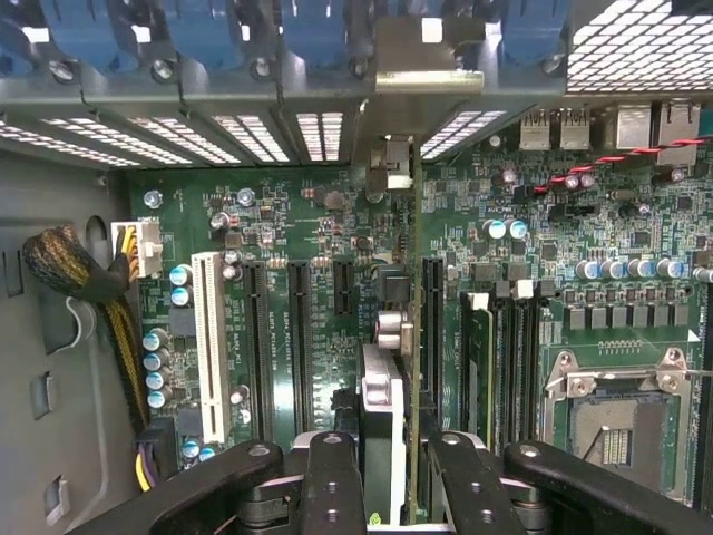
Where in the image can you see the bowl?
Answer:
not in frame
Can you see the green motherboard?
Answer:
yes
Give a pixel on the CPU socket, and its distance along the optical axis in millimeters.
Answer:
618,424, 217 mm
